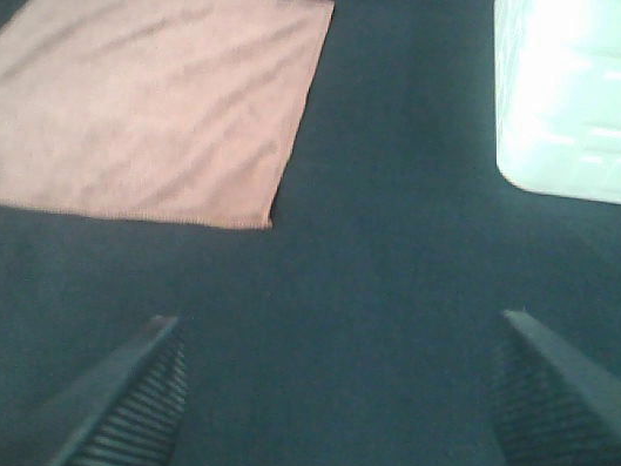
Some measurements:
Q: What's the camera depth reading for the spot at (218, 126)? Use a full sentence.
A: The image puts the spot at (218, 126) at a depth of 507 mm.
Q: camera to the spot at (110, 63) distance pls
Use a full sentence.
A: The distance between the lens and the spot at (110, 63) is 556 mm.
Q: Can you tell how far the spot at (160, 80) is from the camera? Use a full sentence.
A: The z-distance from the camera to the spot at (160, 80) is 542 mm.
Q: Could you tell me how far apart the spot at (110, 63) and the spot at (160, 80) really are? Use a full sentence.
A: The segment joining the spot at (110, 63) and the spot at (160, 80) has a length of 54 mm.
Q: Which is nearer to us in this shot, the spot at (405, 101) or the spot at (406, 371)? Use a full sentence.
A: Of the spot at (405, 101) and the spot at (406, 371), the lower depth value goes to the spot at (406, 371).
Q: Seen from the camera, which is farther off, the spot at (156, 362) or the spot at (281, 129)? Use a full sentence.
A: Of the spot at (156, 362) and the spot at (281, 129), the more remote from the camera is the spot at (281, 129).
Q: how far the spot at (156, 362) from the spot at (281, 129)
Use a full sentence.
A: Between the spot at (156, 362) and the spot at (281, 129), the distance is 414 mm.
